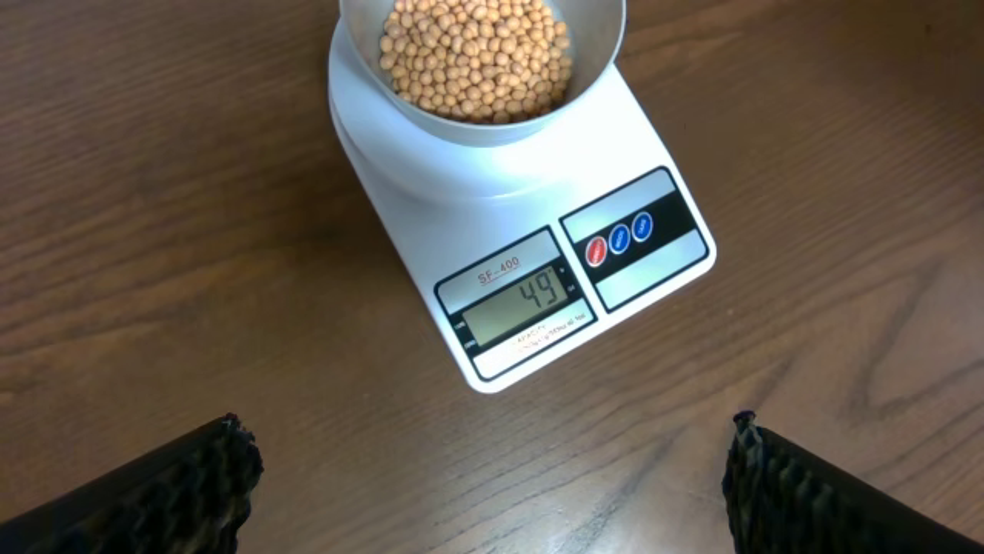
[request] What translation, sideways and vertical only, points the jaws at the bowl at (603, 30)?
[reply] Right: 1.9 inches, up: 2.9 inches
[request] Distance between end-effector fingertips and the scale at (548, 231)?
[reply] 6.8 inches
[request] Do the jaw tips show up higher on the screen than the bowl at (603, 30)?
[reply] No
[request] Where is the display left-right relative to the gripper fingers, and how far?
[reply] Right: 0.8 inches
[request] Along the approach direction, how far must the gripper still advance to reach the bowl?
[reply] 7.0 inches
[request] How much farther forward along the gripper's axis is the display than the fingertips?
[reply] 6.0 inches
